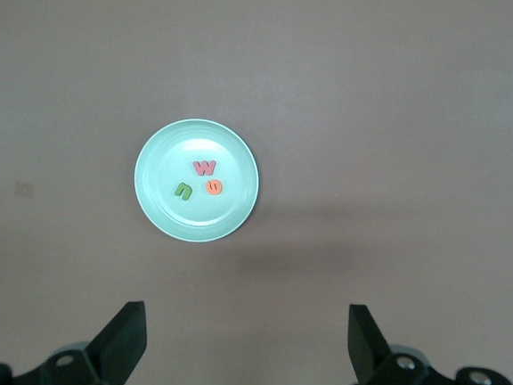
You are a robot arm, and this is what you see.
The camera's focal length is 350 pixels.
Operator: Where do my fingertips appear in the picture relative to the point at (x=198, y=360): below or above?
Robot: In the picture, the fingertips are above the point at (x=198, y=360).
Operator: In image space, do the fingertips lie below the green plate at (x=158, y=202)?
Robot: Yes.
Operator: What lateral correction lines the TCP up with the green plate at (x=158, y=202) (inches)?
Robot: That's 6.9 inches to the left.
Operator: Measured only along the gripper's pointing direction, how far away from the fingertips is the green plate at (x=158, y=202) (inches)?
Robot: The green plate at (x=158, y=202) is 16.2 inches ahead.
